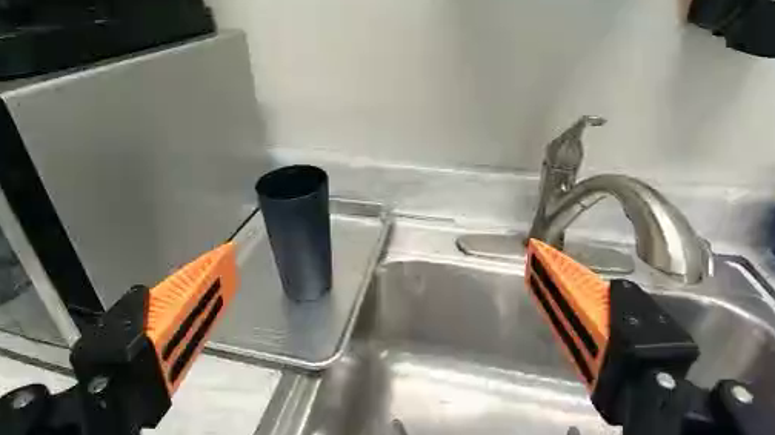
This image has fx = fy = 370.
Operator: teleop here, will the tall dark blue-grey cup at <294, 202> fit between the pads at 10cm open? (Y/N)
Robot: Y.
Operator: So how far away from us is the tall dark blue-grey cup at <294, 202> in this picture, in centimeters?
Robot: The camera is 41.1cm from the tall dark blue-grey cup at <294, 202>.
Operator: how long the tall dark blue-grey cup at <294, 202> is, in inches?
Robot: Roughly 7.0in.
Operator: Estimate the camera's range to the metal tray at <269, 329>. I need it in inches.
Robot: Around 17.6in.
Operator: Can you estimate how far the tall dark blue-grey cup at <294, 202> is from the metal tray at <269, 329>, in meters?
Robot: Around 0.168m.
